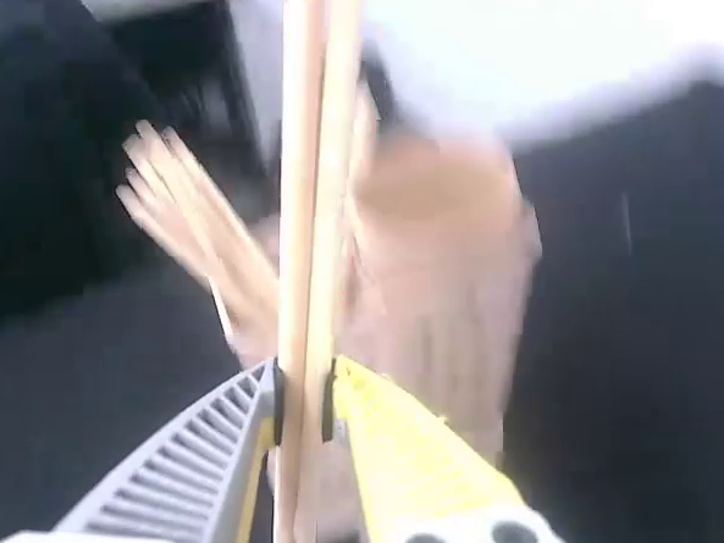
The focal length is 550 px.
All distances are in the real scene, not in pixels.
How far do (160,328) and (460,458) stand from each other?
1.418ft

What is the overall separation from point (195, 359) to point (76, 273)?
269 millimetres

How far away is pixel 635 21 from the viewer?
0.710 m

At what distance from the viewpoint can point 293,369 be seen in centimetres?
12.6

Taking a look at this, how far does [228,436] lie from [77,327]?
0.450 meters

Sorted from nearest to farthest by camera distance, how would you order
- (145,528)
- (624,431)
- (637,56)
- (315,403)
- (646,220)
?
(145,528), (315,403), (624,431), (646,220), (637,56)

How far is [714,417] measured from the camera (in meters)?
0.395

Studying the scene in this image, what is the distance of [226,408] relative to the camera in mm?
104

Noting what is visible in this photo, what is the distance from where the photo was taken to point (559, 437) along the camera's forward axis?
0.387 meters

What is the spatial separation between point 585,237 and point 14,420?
1.737ft

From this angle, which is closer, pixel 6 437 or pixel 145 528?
pixel 145 528

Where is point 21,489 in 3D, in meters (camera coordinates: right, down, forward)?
(-0.224, 0.144, 0.359)

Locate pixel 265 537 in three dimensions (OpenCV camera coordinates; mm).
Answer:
(-57, 157, 329)

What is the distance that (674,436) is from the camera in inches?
15.19

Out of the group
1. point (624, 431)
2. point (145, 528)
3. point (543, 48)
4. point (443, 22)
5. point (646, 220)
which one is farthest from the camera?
point (443, 22)

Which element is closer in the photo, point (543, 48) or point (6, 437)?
point (6, 437)

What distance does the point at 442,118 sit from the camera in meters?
1.154

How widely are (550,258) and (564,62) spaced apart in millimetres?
434

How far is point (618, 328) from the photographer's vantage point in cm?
46.5

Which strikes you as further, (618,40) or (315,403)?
(618,40)

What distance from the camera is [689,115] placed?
599 millimetres

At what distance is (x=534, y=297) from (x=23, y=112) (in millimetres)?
523

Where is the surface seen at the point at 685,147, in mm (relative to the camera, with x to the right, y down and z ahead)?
(344, -133, 605)
